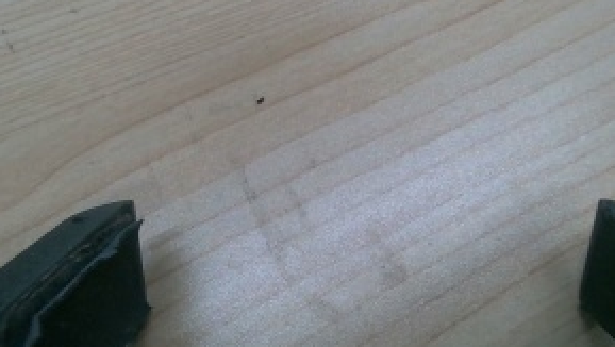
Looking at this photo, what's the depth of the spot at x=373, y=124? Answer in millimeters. 114 mm
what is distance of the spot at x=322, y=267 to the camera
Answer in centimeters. 10.0 cm
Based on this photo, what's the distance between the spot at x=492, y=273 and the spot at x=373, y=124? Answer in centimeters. 4.4 cm
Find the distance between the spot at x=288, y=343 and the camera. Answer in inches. 3.7 in
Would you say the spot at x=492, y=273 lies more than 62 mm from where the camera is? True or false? true
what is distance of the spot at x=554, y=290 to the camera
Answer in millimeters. 98 mm
